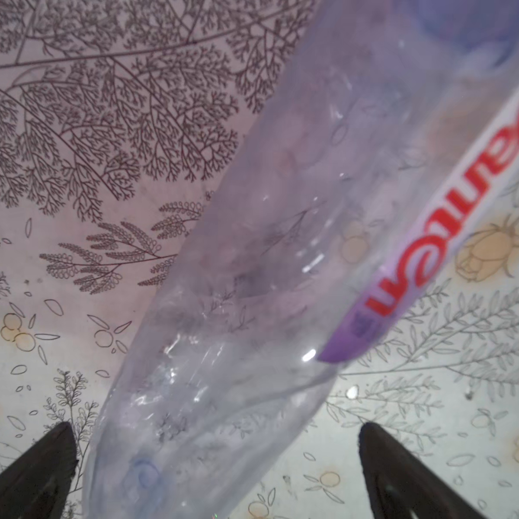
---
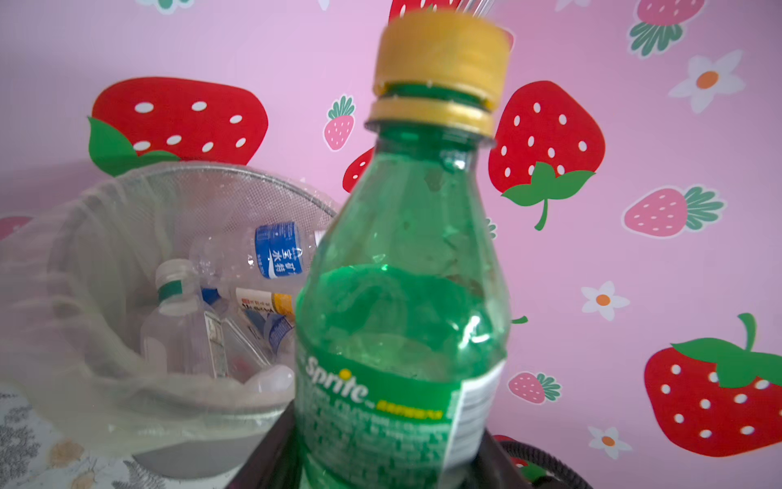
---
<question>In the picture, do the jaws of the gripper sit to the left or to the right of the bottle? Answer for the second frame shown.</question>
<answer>right</answer>
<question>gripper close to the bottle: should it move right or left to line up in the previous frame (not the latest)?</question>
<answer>right</answer>
